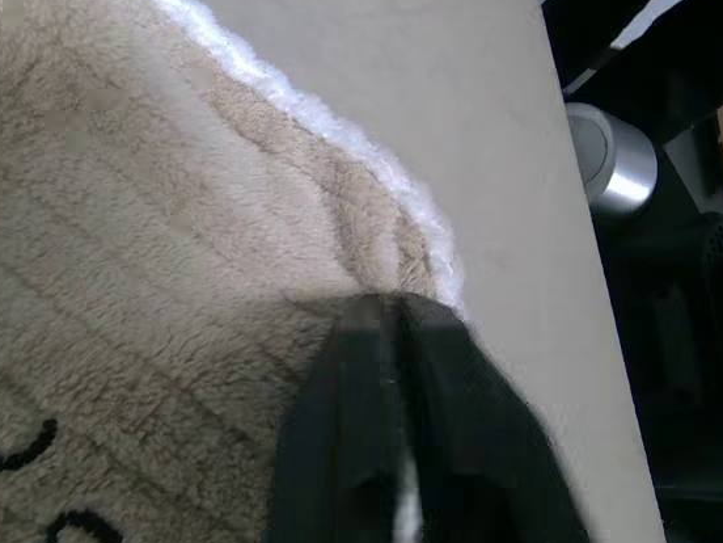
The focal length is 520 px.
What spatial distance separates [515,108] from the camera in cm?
13.8

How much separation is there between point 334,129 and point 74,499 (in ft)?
0.262

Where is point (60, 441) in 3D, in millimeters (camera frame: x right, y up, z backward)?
(-43, -24, -71)

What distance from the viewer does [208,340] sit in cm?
8.3

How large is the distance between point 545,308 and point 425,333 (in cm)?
5.8

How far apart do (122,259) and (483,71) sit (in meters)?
0.104

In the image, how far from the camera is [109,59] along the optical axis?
0.088 meters

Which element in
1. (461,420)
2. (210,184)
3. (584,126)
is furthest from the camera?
(584,126)

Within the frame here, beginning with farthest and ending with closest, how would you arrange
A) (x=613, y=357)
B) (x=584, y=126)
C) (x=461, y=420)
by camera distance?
(x=584, y=126) > (x=613, y=357) > (x=461, y=420)

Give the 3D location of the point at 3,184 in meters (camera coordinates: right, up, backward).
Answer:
(-0.056, 0.014, -0.078)

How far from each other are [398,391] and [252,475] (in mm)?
27

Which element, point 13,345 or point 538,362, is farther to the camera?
point 538,362

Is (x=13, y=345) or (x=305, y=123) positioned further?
(x=305, y=123)

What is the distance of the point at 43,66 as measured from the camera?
8.3 cm

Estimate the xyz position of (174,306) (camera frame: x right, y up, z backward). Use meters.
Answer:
(-0.030, -0.006, -0.083)

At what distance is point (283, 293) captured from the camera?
0.298 feet

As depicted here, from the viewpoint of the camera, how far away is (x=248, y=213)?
0.307ft

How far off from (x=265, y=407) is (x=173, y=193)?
0.131 ft

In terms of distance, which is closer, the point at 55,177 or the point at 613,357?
the point at 55,177

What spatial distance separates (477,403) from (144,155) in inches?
2.66

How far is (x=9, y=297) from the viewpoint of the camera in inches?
2.91

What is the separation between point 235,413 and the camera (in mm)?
79

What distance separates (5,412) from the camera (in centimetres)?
7.0
